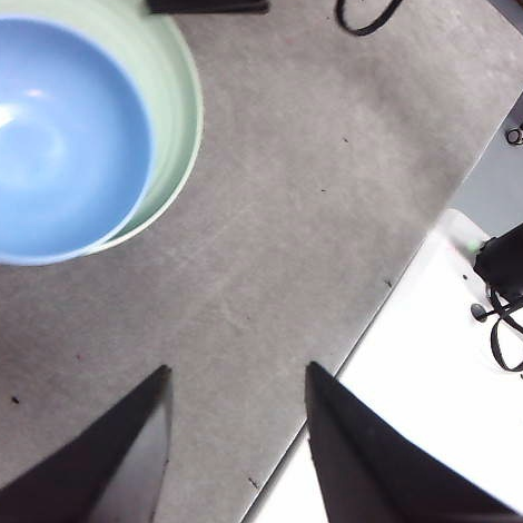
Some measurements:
### If the blue bowl at <18, 142> gets towed away from the middle of the image, which side goes last, right or left?
Right.

### Was the camera aimed too far right to have the green plate at <147, 42> centred?
Yes.

